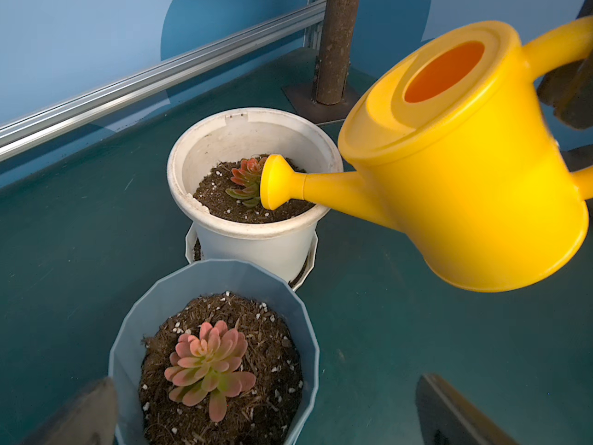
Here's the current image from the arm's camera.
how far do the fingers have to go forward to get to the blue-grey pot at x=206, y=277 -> 139 mm
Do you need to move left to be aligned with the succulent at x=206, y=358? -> Yes
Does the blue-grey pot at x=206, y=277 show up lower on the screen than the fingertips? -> No
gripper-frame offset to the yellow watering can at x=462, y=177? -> 94 mm to the right, then 30 mm up, then 76 mm forward
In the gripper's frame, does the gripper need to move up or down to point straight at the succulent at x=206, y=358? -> Down
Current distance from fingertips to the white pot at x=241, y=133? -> 279 mm
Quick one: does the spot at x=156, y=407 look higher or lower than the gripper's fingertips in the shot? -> Lower
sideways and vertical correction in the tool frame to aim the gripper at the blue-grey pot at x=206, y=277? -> 50 mm to the left, then 79 mm down
